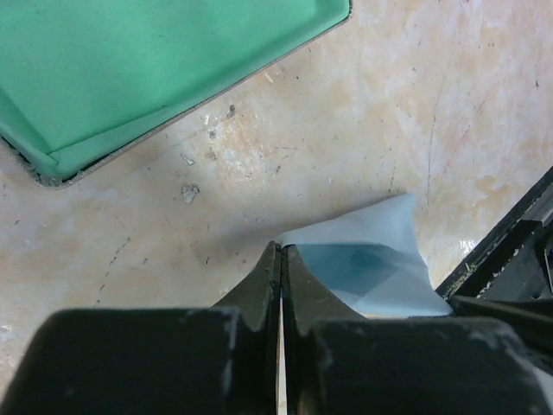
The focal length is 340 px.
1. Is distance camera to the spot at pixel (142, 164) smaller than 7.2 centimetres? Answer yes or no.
No
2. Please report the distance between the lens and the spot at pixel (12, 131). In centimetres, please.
11.1 centimetres
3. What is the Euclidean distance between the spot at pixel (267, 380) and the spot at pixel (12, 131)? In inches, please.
4.5 inches
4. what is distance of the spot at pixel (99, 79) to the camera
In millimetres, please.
130 millimetres
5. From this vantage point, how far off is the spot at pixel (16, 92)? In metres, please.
0.118 metres
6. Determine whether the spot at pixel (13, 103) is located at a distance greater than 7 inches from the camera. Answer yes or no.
No
